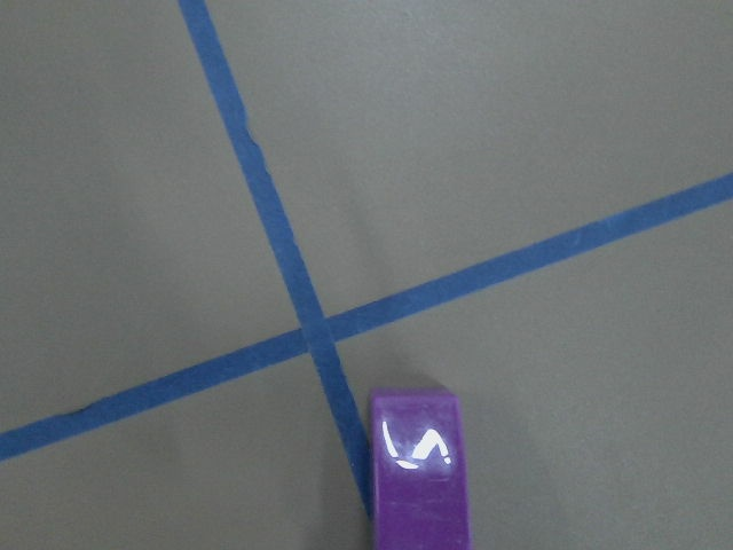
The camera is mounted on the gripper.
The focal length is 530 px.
Operator: At what distance from the camera does the spot at pixel (52, 32) appear? (in cm)
Robot: Close to 21 centimetres.
Operator: depth from camera for the spot at pixel (609, 335)
(in cm)
Robot: The depth is 21 centimetres.
Operator: So how far away from us is the spot at pixel (458, 268) in this picture? (in cm)
Robot: The depth is 21 centimetres.
Operator: what is distance of the spot at pixel (344, 368) to the camera
(in cm)
Robot: That's 21 centimetres.
